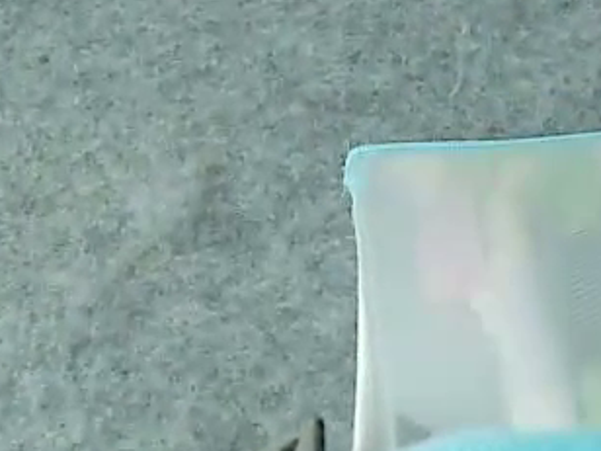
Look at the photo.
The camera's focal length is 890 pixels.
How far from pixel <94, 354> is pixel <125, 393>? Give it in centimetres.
1.7 cm
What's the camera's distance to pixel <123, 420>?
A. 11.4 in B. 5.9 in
A.
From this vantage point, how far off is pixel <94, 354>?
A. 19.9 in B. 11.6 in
B.
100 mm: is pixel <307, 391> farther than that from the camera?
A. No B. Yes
B.
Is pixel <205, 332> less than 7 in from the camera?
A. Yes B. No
B.
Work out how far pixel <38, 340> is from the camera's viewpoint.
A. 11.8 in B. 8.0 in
A.
